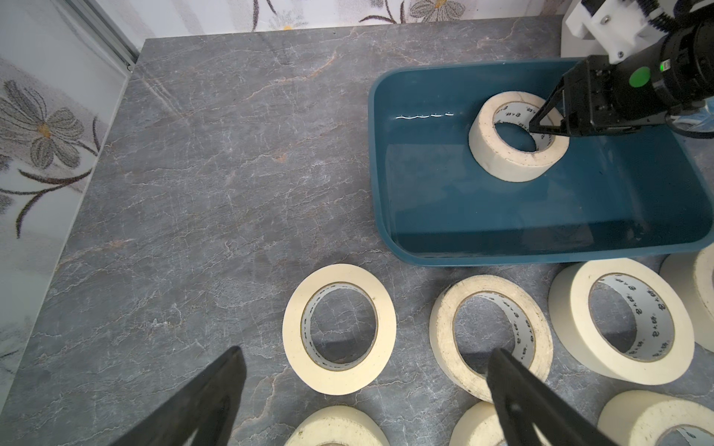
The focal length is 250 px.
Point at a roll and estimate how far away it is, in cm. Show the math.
Pixel: (333, 378)
Edges: (282, 329), (395, 329)
Span in pixels = 395 - 282 = 113 px
Real span ~ 11.4 cm
Distance from the camera = focal length * real span / span in pixels = 250 * 11.4 / 113 = 25.2 cm
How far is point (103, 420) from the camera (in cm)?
26.0
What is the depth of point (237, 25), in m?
0.460
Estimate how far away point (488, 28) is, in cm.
45.6
